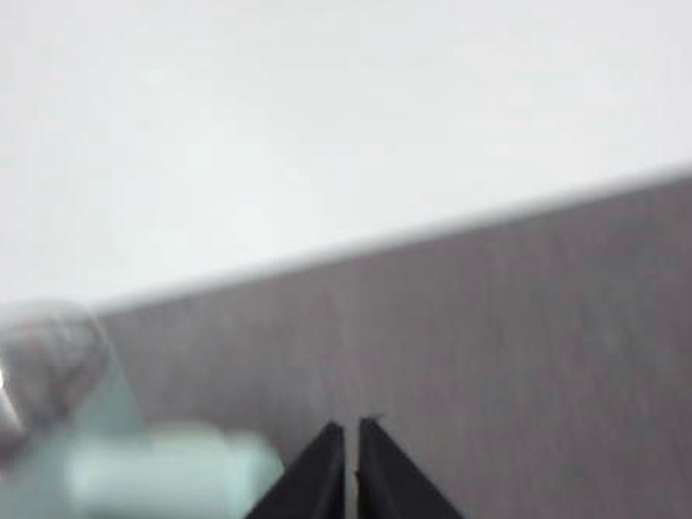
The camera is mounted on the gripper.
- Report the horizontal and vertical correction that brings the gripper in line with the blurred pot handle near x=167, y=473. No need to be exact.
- 67 millimeters to the left; 88 millimeters down
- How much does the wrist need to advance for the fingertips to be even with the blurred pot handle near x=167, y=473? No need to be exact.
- roughly 108 millimeters
